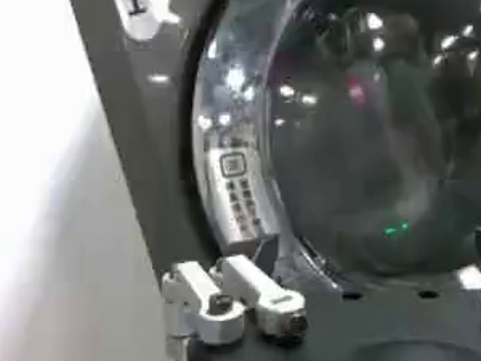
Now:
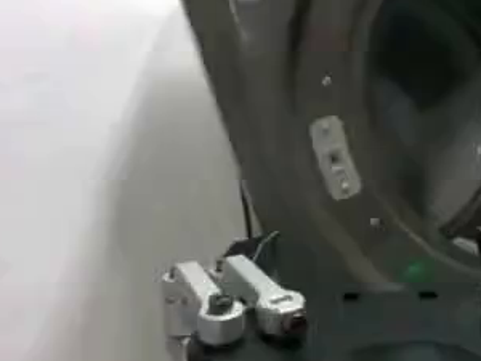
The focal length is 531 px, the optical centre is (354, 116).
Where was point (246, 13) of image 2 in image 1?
[141, 51]
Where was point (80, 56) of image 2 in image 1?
[32, 70]
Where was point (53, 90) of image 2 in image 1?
[3, 103]
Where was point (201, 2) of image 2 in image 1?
[98, 38]
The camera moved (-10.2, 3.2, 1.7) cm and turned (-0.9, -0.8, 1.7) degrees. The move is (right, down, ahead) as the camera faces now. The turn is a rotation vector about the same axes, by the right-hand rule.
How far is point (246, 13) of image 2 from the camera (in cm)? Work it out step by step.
Match in image 1: (141, 51)
Lens distortion: small
With the camera's turn undone = (141, 51) rotated by (0.9, 0.8, -1.7) degrees = (147, 49)
Disparity in x = 147 - 246 = -99 px
Pixels from centre = 147 - 354 = -207 px
Depth = (focal length * move right - pixels from centre * move ahead) / disparity = (531 * (-10.2) - (-207) * 1.7) / (-99) = (-5416.2 - (-351.9)) / (-99) = -5064.3 / (-99) = 51.2 cm
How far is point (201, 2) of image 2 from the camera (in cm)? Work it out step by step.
Match in image 1: (98, 38)
Lens distortion: small
With the camera's turn undone = (98, 38) rotated by (0.9, 0.8, -1.7) degrees = (104, 38)
Disparity in x = 104 - 201 = -97 px
Pixels from centre = 104 - 354 = -250 px
Depth = (focal length * move right - pixels from centre * move ahead) / disparity = (531 * (-10.2) - (-250) * 1.7) / (-97) = (-5416.2 - (-425)) / (-97) = -4991.2 / (-97) = 51.5 cm
